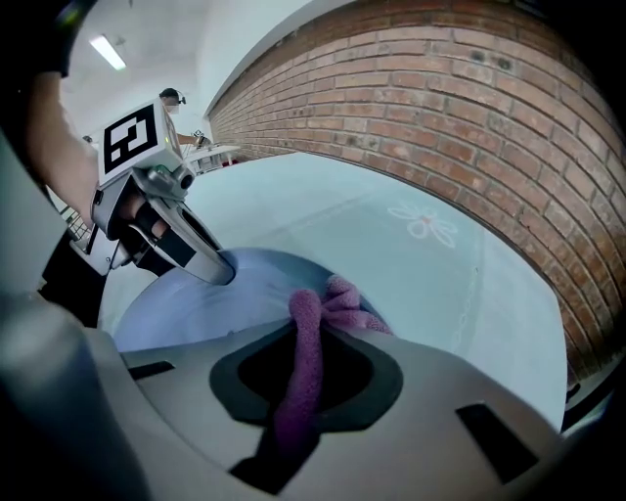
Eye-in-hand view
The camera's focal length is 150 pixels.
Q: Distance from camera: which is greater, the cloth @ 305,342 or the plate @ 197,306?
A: the plate
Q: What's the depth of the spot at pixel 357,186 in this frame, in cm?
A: 36.2 cm
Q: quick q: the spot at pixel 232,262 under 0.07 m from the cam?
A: no
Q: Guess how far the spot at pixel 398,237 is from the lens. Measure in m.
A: 0.216 m
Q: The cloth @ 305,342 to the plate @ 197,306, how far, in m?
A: 0.119 m
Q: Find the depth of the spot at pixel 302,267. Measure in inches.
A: 5.4 in
